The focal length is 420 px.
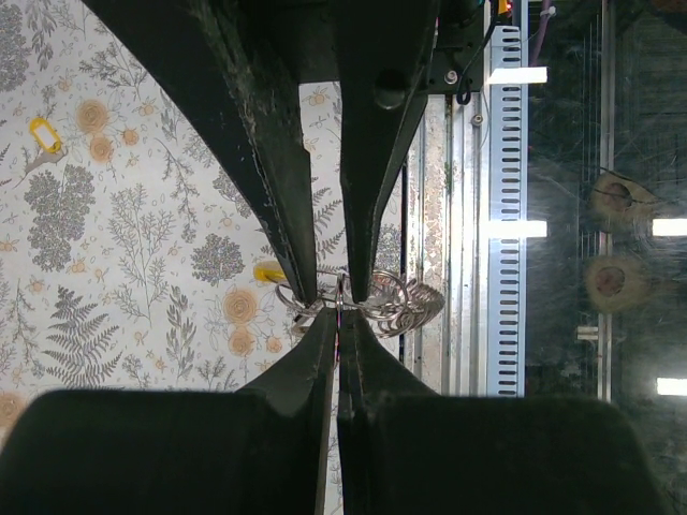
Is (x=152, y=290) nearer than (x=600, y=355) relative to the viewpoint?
No

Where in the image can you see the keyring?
(399,304)

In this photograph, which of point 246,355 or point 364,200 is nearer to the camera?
point 364,200

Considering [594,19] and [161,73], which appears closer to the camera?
[161,73]

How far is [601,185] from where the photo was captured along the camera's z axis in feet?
1.455

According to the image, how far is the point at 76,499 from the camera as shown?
0.095 ft

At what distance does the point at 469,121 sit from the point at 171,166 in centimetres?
34.2

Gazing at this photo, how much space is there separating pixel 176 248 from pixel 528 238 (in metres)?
0.394

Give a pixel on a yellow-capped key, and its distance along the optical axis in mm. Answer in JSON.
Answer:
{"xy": [269, 275], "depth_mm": 466}

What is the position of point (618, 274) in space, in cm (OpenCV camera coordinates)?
(29.1, 1.2, 44.1)

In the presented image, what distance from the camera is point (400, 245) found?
1.524 ft

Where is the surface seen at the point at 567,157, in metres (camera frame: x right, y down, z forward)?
(0.238, -0.114, 0.447)

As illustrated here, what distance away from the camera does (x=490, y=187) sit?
453 mm

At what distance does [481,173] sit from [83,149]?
46.3 cm

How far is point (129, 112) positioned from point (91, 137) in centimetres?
5.5

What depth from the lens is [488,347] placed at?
452 mm

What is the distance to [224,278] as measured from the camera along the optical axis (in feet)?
1.561

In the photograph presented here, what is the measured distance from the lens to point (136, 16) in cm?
7.7

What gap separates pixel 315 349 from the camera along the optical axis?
0.100m
